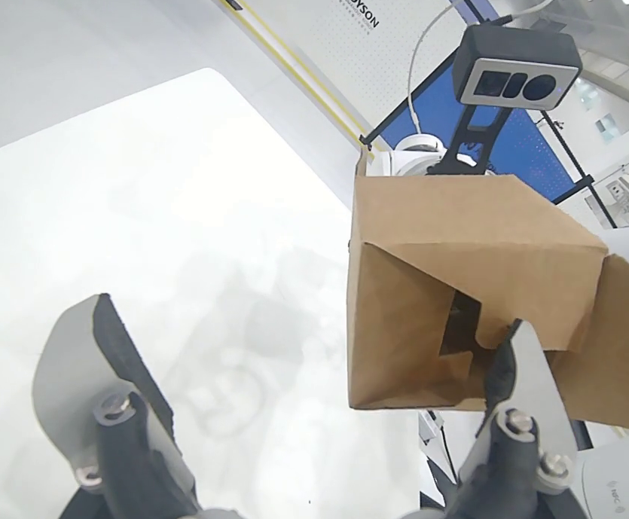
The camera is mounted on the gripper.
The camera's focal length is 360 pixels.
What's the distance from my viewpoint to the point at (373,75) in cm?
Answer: 290 cm
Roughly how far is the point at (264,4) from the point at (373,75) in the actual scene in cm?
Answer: 95 cm
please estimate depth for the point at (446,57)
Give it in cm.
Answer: 269 cm
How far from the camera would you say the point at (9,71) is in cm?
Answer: 114 cm
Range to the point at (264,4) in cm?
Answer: 284 cm
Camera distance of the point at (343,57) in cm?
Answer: 289 cm
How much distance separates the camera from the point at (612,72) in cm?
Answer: 484 cm
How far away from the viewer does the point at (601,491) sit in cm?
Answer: 39 cm
